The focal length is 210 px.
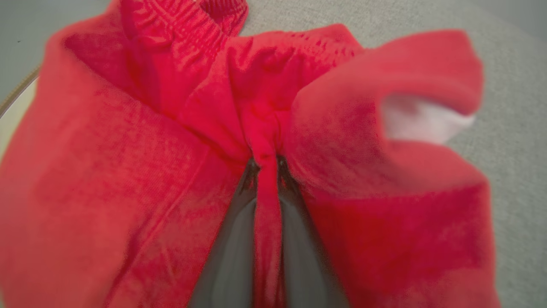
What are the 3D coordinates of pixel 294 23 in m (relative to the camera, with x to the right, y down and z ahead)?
(0.014, -0.085, 0.139)

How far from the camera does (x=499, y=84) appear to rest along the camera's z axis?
11.6 centimetres

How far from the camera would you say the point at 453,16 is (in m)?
0.138

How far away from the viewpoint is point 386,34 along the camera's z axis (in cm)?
13.2

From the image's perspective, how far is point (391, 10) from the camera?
0.137 meters

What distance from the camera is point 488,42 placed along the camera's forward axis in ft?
0.426

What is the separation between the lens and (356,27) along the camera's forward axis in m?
0.134

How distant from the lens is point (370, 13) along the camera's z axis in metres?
0.138

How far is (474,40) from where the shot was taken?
12.9 centimetres

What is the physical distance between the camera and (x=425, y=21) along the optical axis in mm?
134
